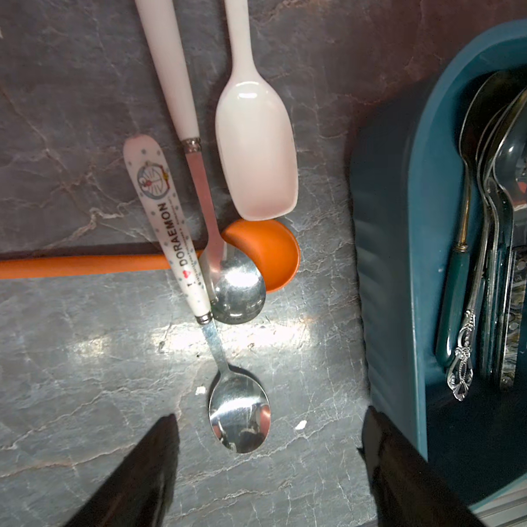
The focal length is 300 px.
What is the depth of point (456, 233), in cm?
20.9
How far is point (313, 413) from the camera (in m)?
0.21
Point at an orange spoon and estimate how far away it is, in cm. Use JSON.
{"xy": [265, 240], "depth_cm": 15.4}
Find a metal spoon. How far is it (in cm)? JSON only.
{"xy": [236, 288], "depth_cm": 15.7}
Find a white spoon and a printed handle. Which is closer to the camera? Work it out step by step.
White spoon: at (256, 147), depth ≈ 14.2 cm
Printed handle: at (145, 160), depth ≈ 11.7 cm
Depths: 11.7 < 14.2
Closer to the camera: printed handle
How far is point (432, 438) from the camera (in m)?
0.21
